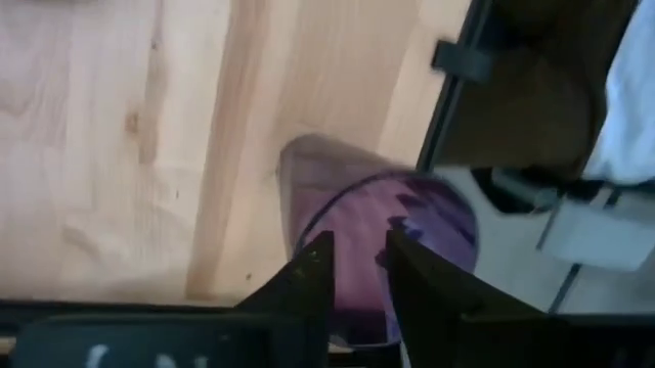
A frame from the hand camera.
Operator: Depth estimate for the surface at (188, 156), please. No need to be exact.
Robot: around 260 millimeters
Operator: Which has the lower depth value, the surface at (400, 309) or the surface at (83, 200)?
Robot: the surface at (400, 309)
Operator: Roughly how far is the surface at (501, 26) from the surface at (254, 103) in the actual scene? No need to be exact.
Robot: around 229 millimeters
